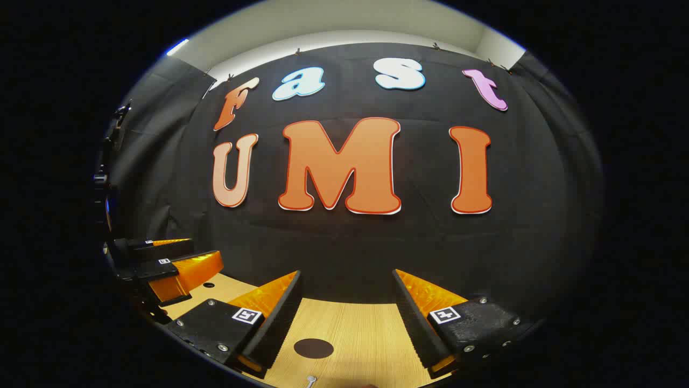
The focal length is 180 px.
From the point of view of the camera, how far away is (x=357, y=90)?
0.41 meters

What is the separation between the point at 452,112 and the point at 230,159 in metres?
0.77

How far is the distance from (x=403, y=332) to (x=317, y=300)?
1.011 ft

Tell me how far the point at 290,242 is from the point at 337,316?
11.34 inches

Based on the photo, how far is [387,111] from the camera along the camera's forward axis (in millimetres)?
402

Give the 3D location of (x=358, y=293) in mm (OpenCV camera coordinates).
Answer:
(48, 284, 481)

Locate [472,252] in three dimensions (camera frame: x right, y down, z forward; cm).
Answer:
(37.0, 13.4, 39.2)

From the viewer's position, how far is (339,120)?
17.17 inches

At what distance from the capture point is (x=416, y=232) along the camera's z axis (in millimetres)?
422

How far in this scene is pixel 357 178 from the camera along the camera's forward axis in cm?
43.6

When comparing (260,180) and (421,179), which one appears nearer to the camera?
(421,179)

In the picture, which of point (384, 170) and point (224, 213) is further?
point (224, 213)

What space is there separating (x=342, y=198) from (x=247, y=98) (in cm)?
64.3

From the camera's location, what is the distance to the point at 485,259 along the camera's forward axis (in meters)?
0.38

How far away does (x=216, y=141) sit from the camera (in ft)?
1.87

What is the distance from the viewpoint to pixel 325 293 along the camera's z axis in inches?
19.87

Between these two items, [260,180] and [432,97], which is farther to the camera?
[260,180]
